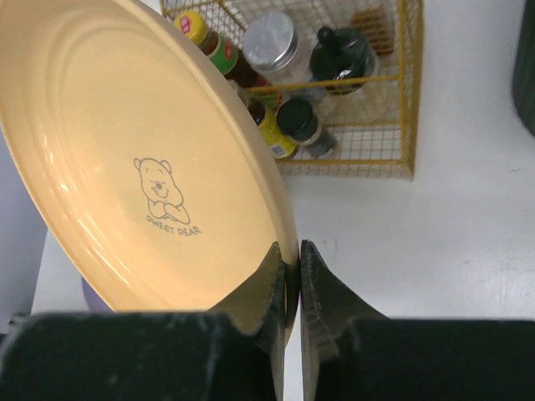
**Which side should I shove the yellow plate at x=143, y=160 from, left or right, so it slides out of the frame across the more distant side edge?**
left

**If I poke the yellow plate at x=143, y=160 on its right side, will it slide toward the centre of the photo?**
no

